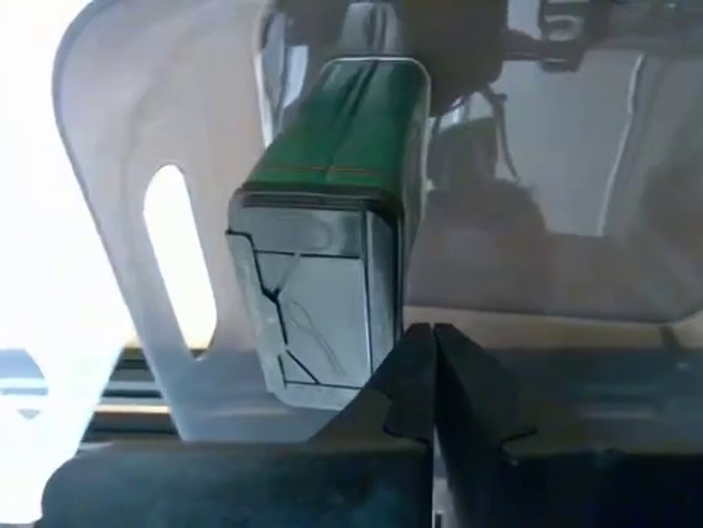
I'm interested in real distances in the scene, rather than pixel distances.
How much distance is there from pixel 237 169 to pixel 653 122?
0.139 metres

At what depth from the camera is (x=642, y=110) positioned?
0.141m

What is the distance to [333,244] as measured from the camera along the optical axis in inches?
3.36

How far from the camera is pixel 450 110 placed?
149mm

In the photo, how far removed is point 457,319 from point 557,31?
0.375ft

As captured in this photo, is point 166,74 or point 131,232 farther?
point 131,232

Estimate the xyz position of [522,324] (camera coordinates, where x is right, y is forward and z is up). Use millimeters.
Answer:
(73, 197, -26)

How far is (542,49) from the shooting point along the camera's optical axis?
0.134m

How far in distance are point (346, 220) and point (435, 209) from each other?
94 millimetres

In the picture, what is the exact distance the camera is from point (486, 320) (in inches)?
7.81

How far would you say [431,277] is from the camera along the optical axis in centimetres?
18.9

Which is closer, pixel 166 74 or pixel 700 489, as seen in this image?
pixel 700 489

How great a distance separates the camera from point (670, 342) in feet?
0.623

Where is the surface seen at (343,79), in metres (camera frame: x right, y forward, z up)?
(-0.002, 0.121, 0.047)

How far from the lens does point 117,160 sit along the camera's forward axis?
177 mm

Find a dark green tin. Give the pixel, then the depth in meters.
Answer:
(340, 176), 0.086 meters

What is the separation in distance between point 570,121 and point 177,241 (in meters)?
0.152

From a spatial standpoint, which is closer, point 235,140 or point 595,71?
point 595,71
